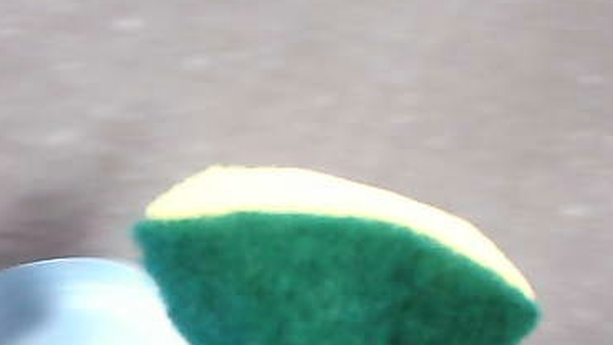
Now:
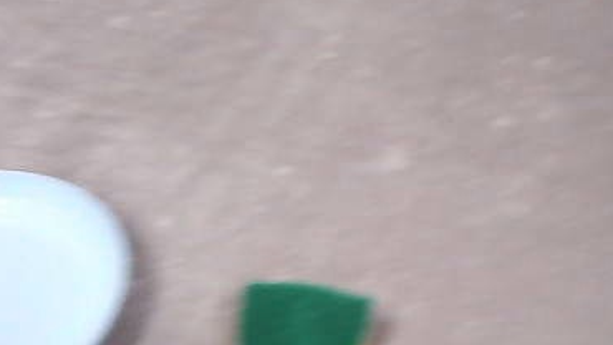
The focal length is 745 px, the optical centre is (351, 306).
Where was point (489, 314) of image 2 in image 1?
out of view
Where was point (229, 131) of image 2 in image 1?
hidden
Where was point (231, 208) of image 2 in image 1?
hidden
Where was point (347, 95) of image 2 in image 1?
[425, 169]
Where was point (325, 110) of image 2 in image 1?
[405, 186]
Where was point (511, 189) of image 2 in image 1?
[586, 293]
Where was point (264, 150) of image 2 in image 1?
hidden
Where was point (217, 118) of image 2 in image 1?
hidden
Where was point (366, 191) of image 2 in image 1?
hidden
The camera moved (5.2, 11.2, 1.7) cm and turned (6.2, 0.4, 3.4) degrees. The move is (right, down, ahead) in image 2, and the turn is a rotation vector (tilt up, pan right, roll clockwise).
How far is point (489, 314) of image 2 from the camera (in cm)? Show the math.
In image 1: out of view, so can't triangulate
Estimated depth ≈ 41.4 cm
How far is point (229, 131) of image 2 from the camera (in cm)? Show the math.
In image 1: hidden, so can't triangulate
Estimated depth ≈ 52.8 cm
